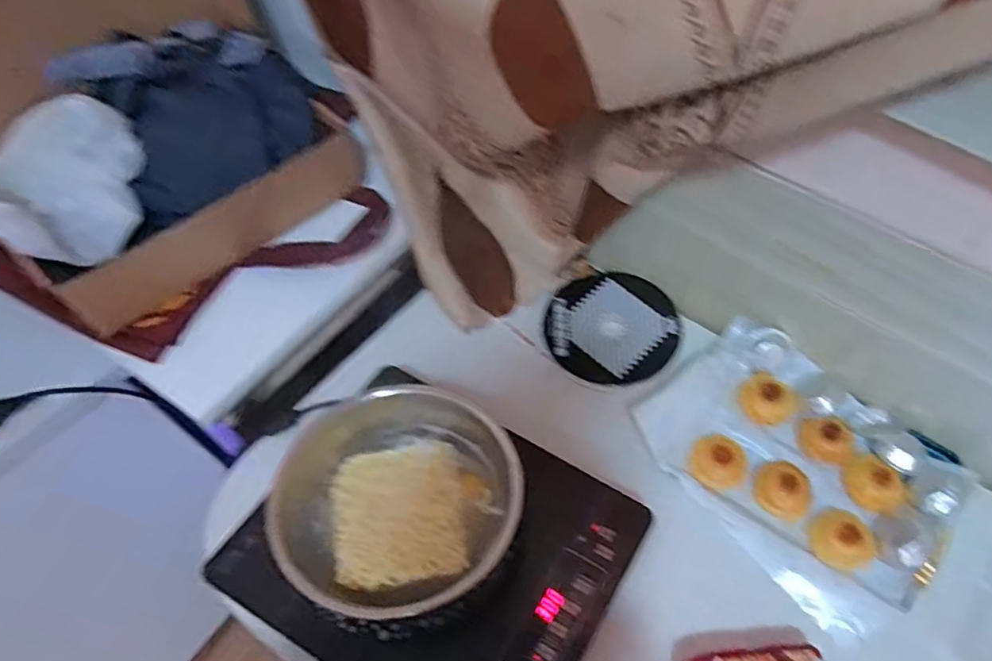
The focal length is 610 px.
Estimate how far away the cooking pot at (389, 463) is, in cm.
57.0
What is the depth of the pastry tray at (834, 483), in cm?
71.0
